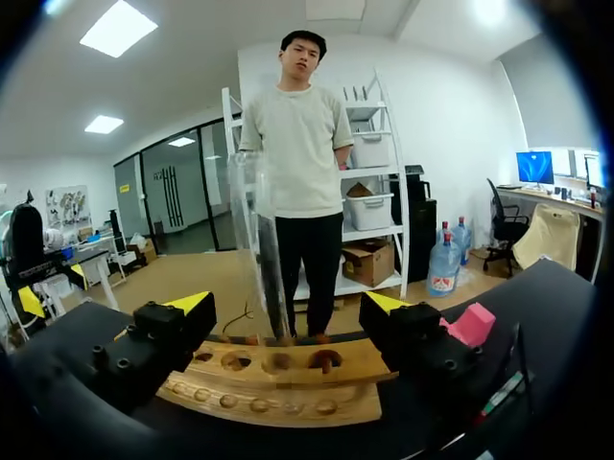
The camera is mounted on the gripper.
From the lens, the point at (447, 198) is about 1.62 metres away.
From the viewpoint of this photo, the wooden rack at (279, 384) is 0.09 metres away.
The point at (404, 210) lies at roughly 1.25 metres from the camera.
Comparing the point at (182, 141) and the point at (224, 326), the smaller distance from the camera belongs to the point at (224, 326).
